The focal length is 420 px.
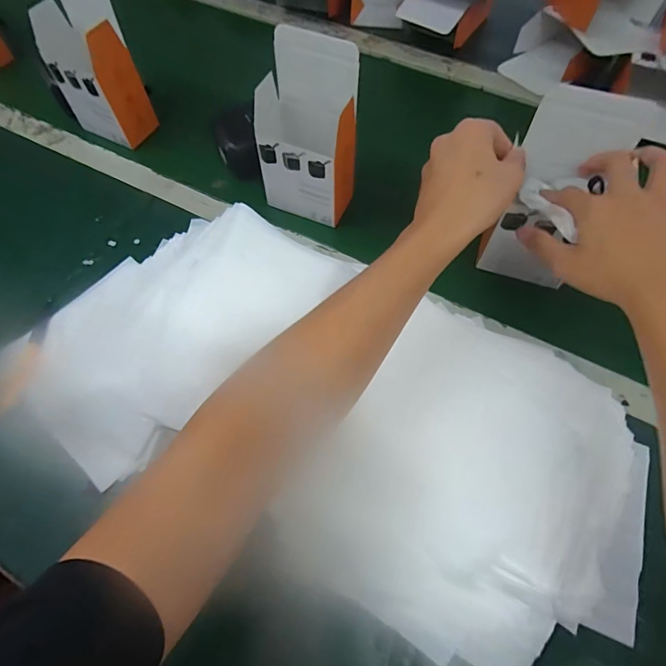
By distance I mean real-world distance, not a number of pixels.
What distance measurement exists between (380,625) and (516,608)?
0.350ft

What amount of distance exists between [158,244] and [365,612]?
441 mm

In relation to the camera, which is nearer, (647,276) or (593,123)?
(647,276)

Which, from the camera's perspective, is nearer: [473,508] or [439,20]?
[473,508]

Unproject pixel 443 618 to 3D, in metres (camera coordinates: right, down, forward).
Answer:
(0.087, 0.224, 0.330)

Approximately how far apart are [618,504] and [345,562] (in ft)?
0.816

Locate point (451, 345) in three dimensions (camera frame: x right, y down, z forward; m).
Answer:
(0.125, 0.013, 0.442)

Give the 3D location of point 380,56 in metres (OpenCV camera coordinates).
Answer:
(0.081, -0.470, 0.714)

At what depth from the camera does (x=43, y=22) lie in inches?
20.73

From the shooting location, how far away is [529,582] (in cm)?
33.3

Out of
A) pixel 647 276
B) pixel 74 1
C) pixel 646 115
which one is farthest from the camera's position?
pixel 646 115

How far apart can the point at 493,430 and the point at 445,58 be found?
2.125 feet

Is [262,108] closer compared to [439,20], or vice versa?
[262,108]

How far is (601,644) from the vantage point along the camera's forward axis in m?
0.467

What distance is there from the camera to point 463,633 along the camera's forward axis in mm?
326

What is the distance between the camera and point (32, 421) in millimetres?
419

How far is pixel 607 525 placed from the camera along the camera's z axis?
368mm

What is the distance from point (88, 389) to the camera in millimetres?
411

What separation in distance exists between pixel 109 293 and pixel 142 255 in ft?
0.215

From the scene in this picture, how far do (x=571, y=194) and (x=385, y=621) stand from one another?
0.401 metres

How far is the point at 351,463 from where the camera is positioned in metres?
0.380

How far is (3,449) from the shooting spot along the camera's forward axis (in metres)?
0.410

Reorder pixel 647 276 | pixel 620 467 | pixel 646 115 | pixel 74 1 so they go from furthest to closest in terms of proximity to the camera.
pixel 646 115 → pixel 74 1 → pixel 620 467 → pixel 647 276
